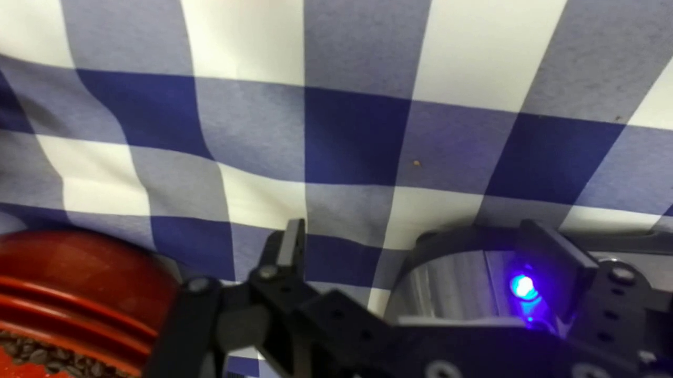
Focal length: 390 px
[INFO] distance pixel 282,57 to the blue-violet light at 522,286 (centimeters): 12.6
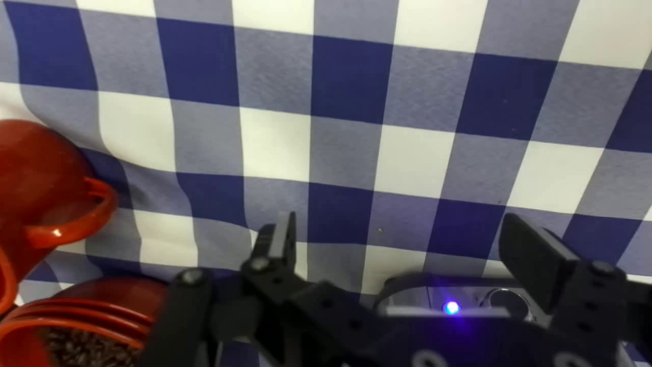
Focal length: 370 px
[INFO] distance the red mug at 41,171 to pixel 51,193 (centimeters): 1.3
